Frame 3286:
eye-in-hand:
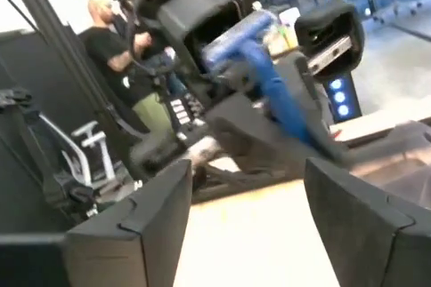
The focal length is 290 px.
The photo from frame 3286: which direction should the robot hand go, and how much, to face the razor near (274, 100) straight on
Right 1.6cm and up 1.2cm
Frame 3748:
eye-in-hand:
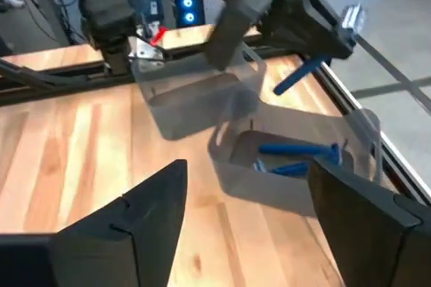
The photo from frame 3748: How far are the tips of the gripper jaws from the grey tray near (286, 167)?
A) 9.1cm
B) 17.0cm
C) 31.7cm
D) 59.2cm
C) 31.7cm
